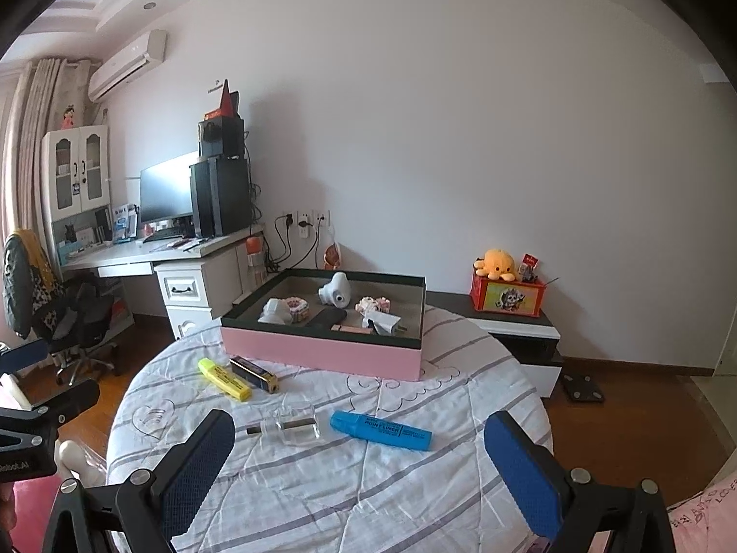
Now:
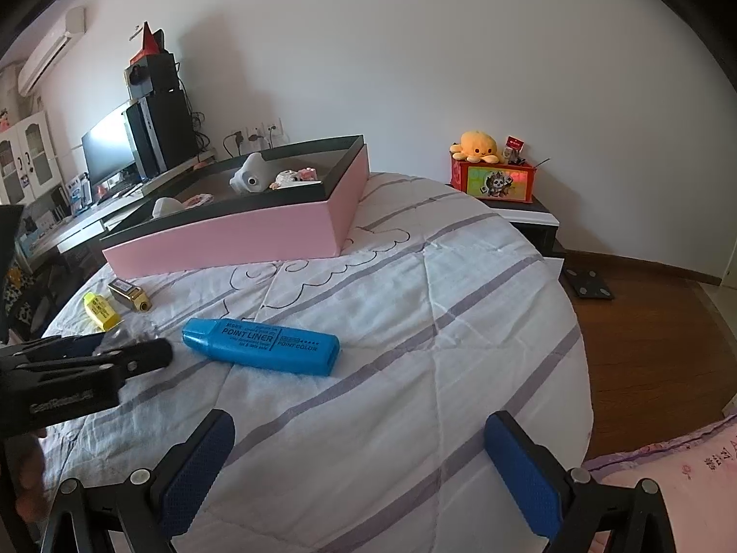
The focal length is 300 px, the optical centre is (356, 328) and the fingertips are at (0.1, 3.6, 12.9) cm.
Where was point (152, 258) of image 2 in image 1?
[270, 349]
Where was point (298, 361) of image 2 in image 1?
[413, 443]
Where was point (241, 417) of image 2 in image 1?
[383, 469]
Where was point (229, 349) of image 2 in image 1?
[370, 433]
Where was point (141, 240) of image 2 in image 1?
[264, 334]
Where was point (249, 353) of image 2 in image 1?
[384, 437]
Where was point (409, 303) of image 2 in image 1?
[462, 417]
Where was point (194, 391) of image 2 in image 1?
[346, 454]
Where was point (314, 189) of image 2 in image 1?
[415, 341]
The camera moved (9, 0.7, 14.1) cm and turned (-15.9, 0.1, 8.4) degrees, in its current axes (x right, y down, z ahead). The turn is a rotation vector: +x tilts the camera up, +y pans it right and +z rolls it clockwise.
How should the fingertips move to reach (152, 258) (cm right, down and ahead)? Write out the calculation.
In image 1: (270, 349)
Lens distortion: too large to triangulate
Depth by eye ≈ 24.1 cm
Right of the camera ≈ -20.3 cm
Down from the camera ≈ -7.0 cm
Offset = (right, down, depth) - fingertips = (-20.3, -7.0, 24.1) - (0.1, 3.6, 12.9) = (-20.4, -10.6, 11.2) cm
Would closing now pinch that exact spot? no
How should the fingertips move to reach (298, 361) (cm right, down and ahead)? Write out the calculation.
In image 1: (413, 443)
Lens distortion: too large to triangulate
Depth by eye ≈ 13.5 cm
Right of the camera = (x - centre x) * depth / focal length = (298 - 356) * 13.5 / 300 = -2.6 cm
Down from the camera = (y - centre y) * depth / focal length = (361 - 328) * 13.5 / 300 = 1.5 cm
Offset = (right, down, depth) - fingertips = (-2.6, 1.5, 13.5) - (0.1, 3.6, 12.9) = (-2.7, -2.1, 0.6) cm
Would closing now pinch that exact spot? no
